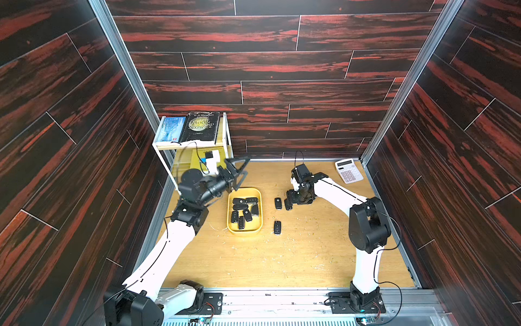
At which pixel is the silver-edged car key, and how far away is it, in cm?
(241, 221), 95.4 cm
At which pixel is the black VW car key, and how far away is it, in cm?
(248, 217), 97.5 cm
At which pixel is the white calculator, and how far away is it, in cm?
(348, 169), 115.5 cm
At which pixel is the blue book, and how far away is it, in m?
(171, 130), 0.871 m
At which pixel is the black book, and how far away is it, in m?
(198, 126), 0.879 m
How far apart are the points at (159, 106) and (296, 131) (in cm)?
71.1
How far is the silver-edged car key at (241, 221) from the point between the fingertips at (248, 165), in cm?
37.9
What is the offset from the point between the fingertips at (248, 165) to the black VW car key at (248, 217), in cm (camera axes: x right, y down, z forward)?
-1.8, 23.1, 30.5
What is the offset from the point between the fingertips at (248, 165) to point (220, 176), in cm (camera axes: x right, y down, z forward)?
-8.1, 3.8, -5.6
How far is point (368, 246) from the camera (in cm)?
52.7
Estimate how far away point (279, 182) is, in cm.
111.2
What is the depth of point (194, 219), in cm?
53.3
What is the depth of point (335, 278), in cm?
81.7
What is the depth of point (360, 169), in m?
1.174
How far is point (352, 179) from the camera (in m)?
1.122
